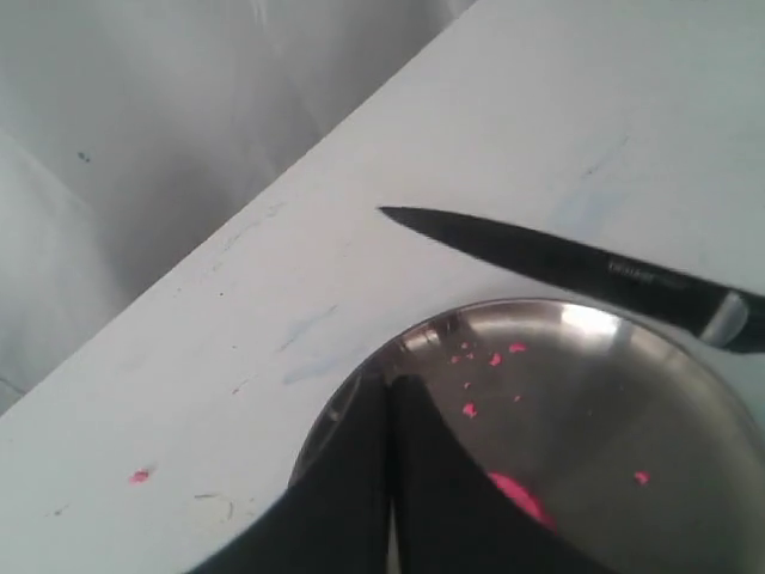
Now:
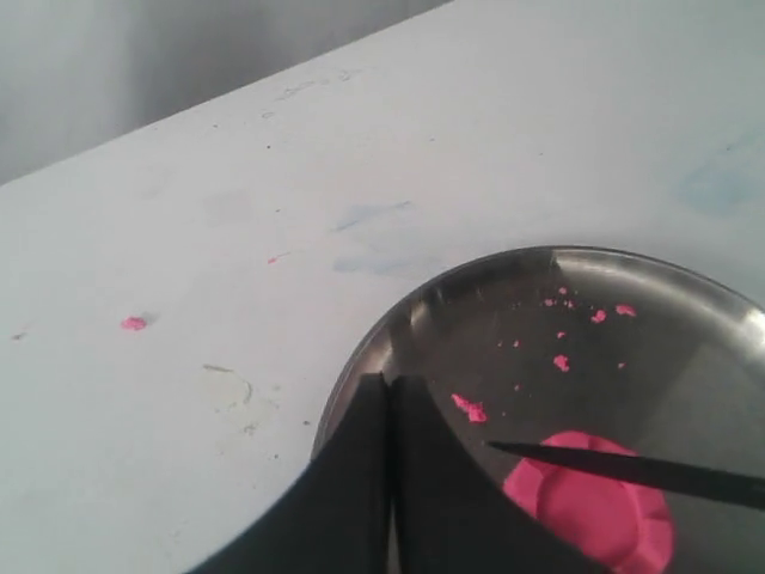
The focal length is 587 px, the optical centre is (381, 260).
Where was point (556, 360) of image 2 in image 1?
[465, 409]
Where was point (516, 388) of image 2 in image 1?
hidden
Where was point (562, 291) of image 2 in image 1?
[464, 346]
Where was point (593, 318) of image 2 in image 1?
[491, 363]
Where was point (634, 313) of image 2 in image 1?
[523, 349]
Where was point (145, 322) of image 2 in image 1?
[147, 473]
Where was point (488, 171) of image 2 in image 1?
[395, 258]
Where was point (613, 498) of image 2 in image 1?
hidden
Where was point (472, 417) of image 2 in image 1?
hidden
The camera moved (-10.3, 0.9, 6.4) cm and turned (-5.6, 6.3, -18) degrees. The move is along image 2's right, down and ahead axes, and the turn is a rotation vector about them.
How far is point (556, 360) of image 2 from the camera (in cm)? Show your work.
Same point in image 1: (465, 409)
Lens distortion: small
Without the rotation = (465, 409) rotated by (5.6, -6.3, 18) degrees = (360, 358)
Parallax in x = 360 − 556 = -196 px
Pixels from centre = 360 − 381 = -21 px
Depth = (focal length × move right − pixels from centre × move ahead) / parallax = (587 × (-10.3) − (-21) × 6.4) / (-196) = (-6046.1 − (-134.4)) / (-196) = -5911.7 / (-196) = 30.2 cm
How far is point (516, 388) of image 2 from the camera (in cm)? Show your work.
Same point in image 1: hidden, so can't triangulate
Estimated depth ≈ 29.3 cm
